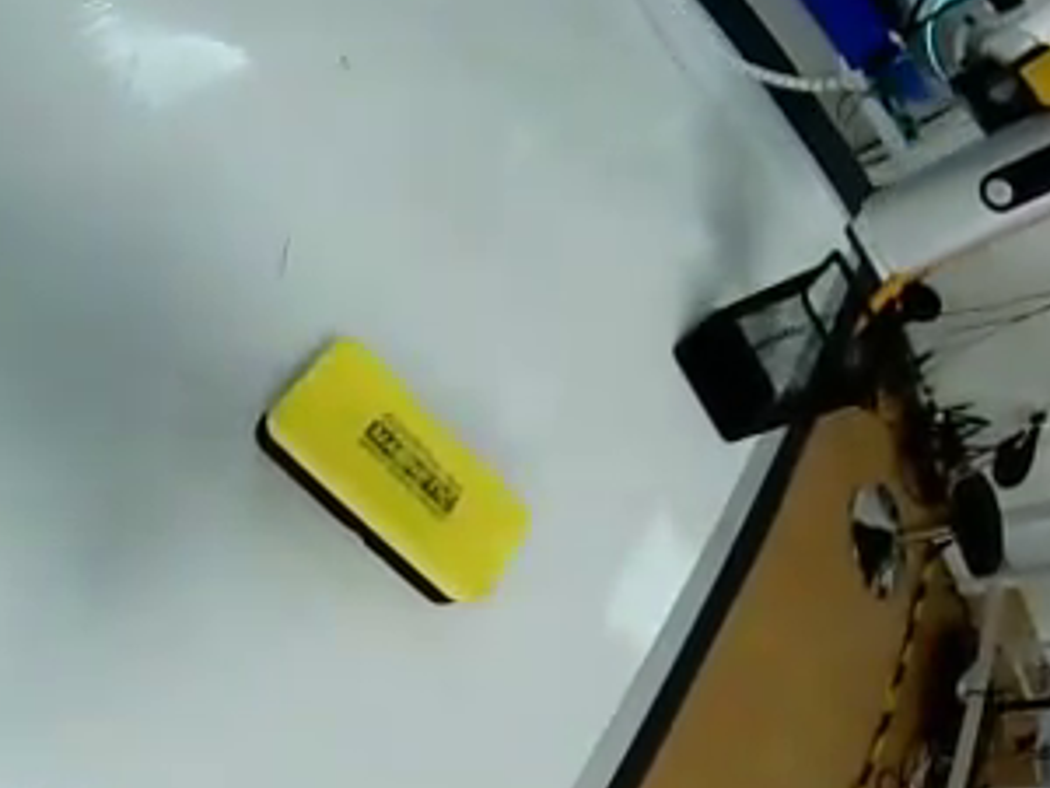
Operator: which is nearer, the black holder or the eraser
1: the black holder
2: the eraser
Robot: 2
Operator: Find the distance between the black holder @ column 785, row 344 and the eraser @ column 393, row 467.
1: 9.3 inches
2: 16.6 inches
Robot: 1
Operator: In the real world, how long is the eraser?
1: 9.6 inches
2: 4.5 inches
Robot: 2
